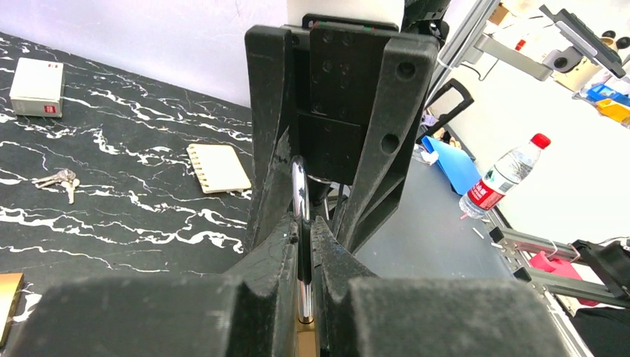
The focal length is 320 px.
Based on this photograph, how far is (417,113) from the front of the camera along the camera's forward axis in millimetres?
155

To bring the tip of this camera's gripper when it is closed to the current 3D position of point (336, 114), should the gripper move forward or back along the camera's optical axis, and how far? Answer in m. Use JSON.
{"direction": "forward", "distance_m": 0.028}

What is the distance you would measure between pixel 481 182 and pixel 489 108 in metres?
2.32

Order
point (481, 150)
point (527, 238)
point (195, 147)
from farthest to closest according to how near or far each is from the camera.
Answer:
1. point (481, 150)
2. point (527, 238)
3. point (195, 147)

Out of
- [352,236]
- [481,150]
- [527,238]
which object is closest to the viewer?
[352,236]

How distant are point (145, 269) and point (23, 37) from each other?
56.3 centimetres

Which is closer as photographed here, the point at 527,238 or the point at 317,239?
the point at 317,239

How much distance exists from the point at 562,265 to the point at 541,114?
196.3cm

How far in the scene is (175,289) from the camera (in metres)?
0.03

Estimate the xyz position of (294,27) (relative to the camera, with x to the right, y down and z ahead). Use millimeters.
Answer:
(-8, -79, 165)

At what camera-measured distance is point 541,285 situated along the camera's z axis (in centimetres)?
64.0

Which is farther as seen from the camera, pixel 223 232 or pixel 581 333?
pixel 581 333

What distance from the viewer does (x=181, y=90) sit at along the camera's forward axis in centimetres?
67.3

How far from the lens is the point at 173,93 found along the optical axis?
65.6 centimetres

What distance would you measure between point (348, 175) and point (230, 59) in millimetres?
575

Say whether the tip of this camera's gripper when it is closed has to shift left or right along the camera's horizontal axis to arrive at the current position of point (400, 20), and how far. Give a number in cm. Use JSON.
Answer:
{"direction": "right", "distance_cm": 4.6}

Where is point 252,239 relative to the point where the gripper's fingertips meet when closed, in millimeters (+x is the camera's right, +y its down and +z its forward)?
(-27, 12, 18)

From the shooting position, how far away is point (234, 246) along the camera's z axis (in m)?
0.45

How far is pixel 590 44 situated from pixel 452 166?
416 mm

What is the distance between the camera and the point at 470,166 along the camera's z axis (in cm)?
92.0

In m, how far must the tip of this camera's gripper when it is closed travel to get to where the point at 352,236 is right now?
0.03

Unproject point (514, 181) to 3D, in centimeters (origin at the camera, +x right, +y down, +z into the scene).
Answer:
(43.8, 0.0, 67.9)

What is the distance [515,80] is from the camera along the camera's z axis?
2.50m

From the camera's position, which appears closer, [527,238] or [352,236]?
[352,236]

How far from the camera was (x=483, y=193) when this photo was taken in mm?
715

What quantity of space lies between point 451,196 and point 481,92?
2.41m

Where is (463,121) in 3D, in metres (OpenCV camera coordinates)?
(1.394, -0.543, 2.891)
